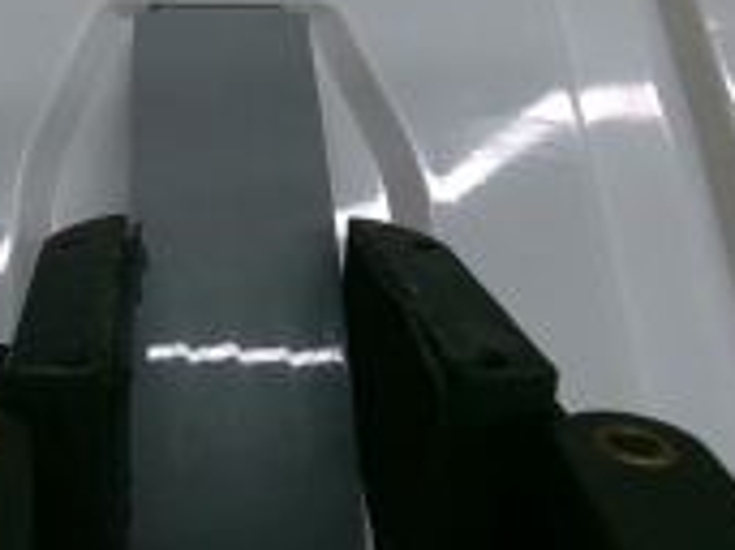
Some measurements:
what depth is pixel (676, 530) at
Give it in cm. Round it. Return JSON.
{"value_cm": 7}
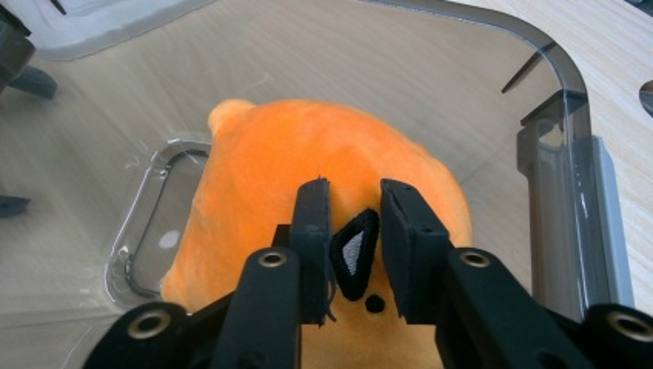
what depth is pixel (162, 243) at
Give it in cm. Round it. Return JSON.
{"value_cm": 22}
